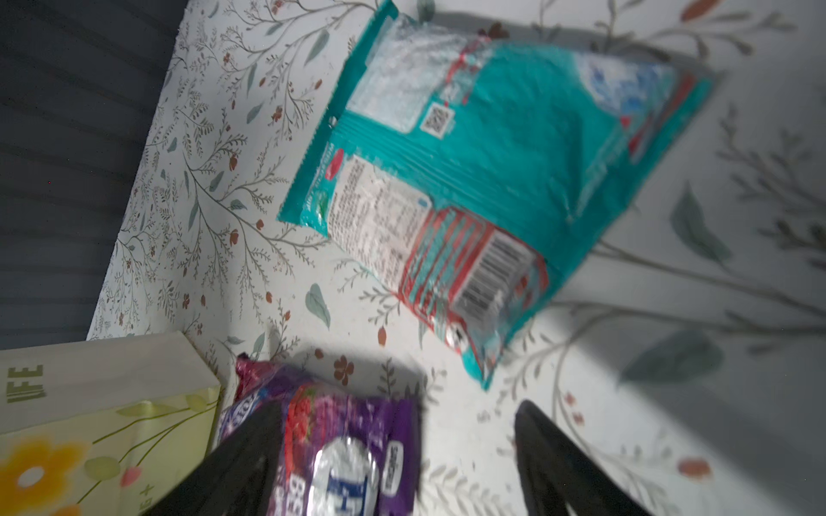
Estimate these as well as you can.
Prompt: If the image were flipped so that up becomes down, which side of the purple packet at pixel (348, 463) would the teal packet at pixel (483, 151) be on, left or right?
Response: right

Prompt: Suppose I rotate this shot 90° counterclockwise to make it portrait. Will the purple packet at pixel (348, 463) sit lower or higher in the frame than the teal packet at pixel (483, 151)?
Response: lower

